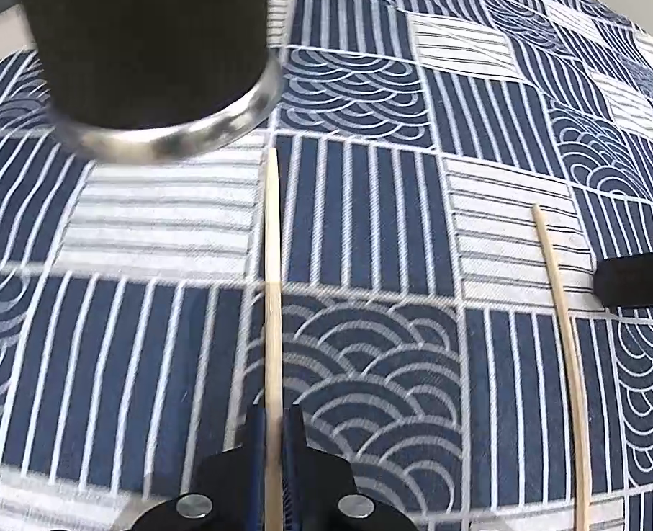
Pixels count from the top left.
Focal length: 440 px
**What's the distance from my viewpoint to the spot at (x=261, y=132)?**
18.4cm

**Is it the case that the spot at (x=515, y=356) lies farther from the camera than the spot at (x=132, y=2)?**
yep

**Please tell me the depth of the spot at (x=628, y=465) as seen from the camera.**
13.3cm

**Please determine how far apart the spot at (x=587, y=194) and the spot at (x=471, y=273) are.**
10.1cm

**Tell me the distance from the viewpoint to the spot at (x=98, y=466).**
10.9cm

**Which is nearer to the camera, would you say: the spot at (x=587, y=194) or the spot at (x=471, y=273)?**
the spot at (x=471, y=273)

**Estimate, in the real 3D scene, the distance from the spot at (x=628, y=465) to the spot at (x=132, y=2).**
24.4cm

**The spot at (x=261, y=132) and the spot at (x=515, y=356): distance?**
13.5cm

